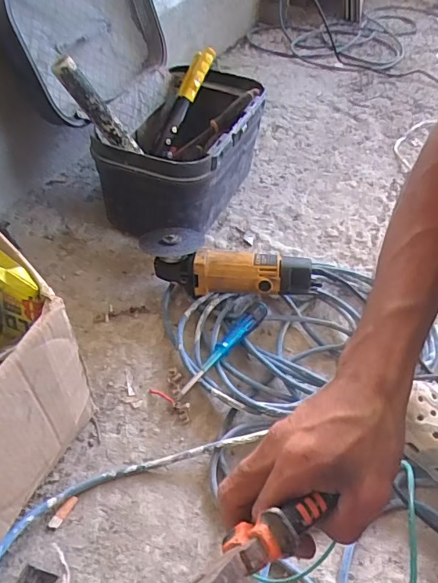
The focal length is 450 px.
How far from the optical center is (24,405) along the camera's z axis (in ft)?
1.300

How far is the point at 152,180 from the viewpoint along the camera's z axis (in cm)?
67.0

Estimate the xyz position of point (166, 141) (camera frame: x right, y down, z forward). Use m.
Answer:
(-0.096, -0.275, 0.826)

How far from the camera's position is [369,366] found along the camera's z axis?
0.985ft

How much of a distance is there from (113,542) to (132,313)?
12.02 inches

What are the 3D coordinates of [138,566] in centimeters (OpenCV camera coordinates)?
(-8.1, 27.7, 45.5)

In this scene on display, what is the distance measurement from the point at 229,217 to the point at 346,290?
10.04 inches

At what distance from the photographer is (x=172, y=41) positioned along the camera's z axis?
1010 millimetres

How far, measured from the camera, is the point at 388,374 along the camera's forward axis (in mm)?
291

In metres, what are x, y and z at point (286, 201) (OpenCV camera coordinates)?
(0.133, -0.178, 0.892)

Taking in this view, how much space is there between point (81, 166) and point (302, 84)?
635 millimetres

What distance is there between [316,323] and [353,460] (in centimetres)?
41.5

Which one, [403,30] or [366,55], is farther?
[403,30]

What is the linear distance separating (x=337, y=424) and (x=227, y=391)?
315 millimetres

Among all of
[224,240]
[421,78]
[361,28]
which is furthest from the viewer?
[361,28]

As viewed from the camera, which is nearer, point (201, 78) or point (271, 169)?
point (201, 78)

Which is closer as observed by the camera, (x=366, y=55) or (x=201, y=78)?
(x=201, y=78)

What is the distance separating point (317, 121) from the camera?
1.084 meters

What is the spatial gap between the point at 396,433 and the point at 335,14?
1492mm

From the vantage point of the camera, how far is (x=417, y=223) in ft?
1.038

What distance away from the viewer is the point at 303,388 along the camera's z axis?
1.942 ft

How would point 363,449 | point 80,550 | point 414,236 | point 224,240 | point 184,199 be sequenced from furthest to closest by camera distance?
point 224,240
point 184,199
point 80,550
point 414,236
point 363,449

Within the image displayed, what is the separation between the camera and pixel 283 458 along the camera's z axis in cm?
27.0
